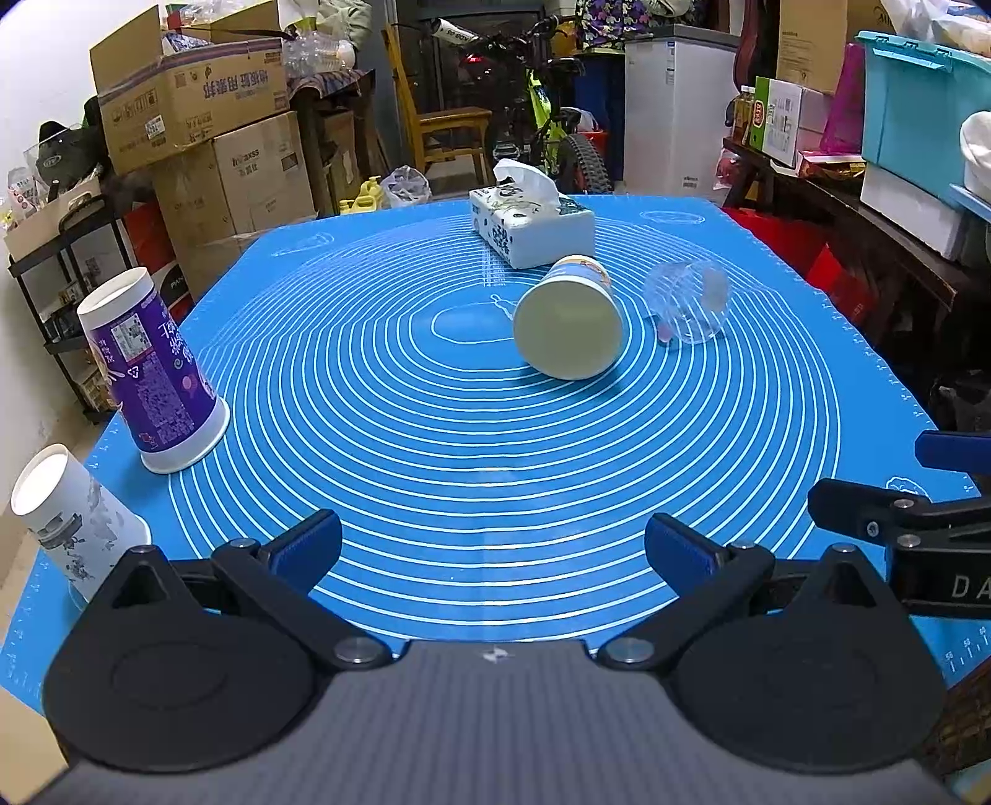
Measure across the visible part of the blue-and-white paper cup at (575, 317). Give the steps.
Physical size ≈ 6.7 cm
Endpoints: (513, 337), (616, 305)
Size in pixels = √((616 − 513)² + (337 − 305)²) = 108 px
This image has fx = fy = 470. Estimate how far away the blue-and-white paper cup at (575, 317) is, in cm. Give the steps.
Distance from the camera = focal length × physical size ÷ size in pixels = 470 × 6.7 ÷ 108 = 29.2 cm
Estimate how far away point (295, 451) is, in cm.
26.7
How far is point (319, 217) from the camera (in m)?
1.301
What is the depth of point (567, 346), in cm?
28.5
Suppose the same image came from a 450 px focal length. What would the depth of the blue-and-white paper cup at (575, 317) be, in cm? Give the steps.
Distance from the camera = focal length × physical size ÷ size in pixels = 450 × 6.7 ÷ 108 = 27.9 cm
